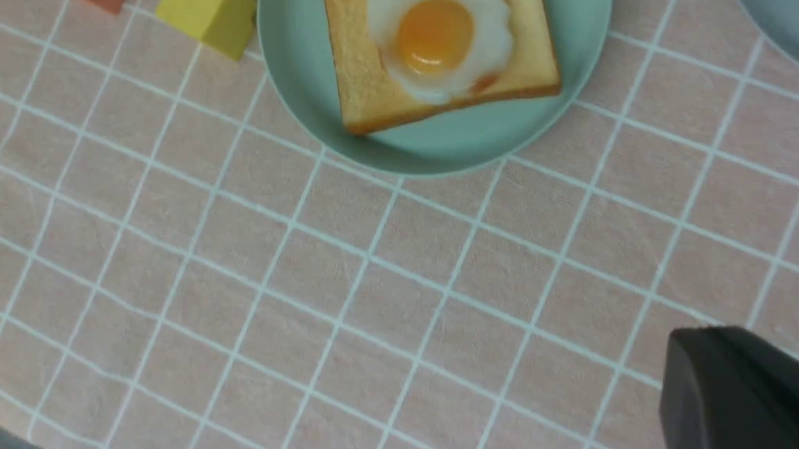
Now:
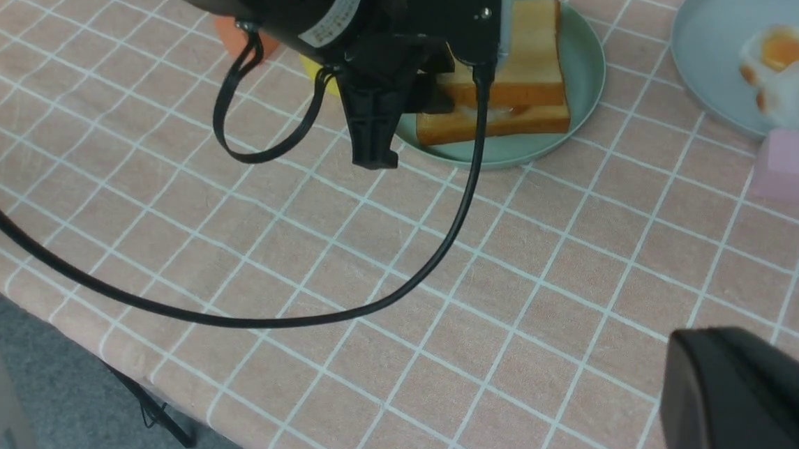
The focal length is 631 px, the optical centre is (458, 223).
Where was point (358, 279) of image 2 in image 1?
[302, 339]
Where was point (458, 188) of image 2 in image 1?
[414, 196]
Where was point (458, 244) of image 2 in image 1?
[422, 281]
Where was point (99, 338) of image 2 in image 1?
[27, 430]
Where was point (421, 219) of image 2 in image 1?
[370, 247]
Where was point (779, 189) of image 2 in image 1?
out of view
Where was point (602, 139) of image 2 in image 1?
[610, 99]
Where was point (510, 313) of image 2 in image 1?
[495, 376]
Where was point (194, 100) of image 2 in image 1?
[46, 85]
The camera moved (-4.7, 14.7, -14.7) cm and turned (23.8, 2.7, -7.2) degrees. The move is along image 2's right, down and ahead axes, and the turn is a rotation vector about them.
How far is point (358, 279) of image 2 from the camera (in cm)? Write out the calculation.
Match in image 1: (302, 339)
Lens distortion: small
Corrected for the turn = (302, 339) rotated by (-23.8, -2.7, 7.2) degrees = (203, 627)
Parallax in y = 627 - 279 = 348 px
Pixels from centre = 627 - 223 = 404 px
Depth = (focal length × move down - pixels from centre × move ahead) / parallax = (631 × 14.7 - 404 × (-14.7)) / 348 = (9275.7 - (-5938.8)) / 348 = 15214.5 / 348 = 43.7 cm
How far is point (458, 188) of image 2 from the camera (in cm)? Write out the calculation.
Match in image 1: (414, 196)
Lens distortion: small
Corrected for the turn = (414, 196) rotated by (-23.8, -2.7, 7.2) degrees = (366, 461)
Parallax in y = 461 - 188 = 273 px
Pixels from centre = 461 - 223 = 238 px
Depth = (focal length × move down - pixels from centre × move ahead) / parallax = (631 × 14.7 - 238 × (-14.7)) / 273 = (9275.7 - (-3498.6)) / 273 = 12774.3 / 273 = 46.8 cm
